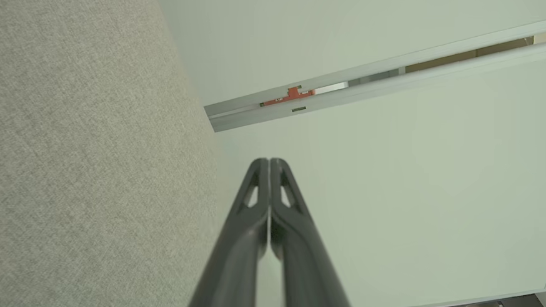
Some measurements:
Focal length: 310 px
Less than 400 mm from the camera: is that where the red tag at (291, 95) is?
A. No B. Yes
A
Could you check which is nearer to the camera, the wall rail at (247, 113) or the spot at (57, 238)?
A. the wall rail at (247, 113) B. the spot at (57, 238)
B
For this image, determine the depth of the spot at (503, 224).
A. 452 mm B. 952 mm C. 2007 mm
B
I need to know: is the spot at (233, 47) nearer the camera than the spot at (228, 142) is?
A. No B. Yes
B
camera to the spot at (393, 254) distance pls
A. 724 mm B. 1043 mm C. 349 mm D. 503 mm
B
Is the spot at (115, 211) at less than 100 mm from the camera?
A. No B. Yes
A
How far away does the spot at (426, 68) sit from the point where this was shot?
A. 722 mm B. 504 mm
A
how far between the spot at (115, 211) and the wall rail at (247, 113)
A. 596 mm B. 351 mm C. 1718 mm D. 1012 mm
A
